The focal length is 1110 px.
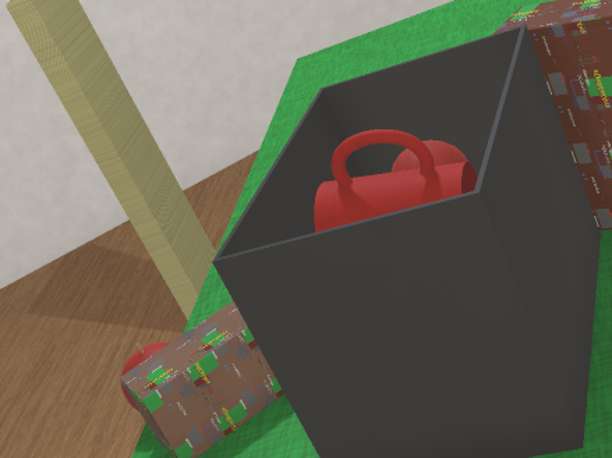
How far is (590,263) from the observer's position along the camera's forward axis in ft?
3.136

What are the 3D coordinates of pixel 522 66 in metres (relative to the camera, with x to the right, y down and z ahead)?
(0.175, -0.133, 0.894)

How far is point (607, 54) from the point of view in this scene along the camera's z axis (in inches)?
36.35

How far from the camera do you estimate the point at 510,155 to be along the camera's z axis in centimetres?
79.4

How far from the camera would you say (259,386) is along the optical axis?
1.015m

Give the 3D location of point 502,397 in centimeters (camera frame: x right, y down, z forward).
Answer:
(14.0, 12.0, 77.9)

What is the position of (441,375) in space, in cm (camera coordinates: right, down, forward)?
(9.6, 10.4, 78.3)

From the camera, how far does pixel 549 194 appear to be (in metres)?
0.877

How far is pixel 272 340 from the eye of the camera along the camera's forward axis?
0.807m

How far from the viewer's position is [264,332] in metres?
0.805

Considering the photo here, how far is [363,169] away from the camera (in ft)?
3.469

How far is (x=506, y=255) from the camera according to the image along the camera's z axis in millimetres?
722
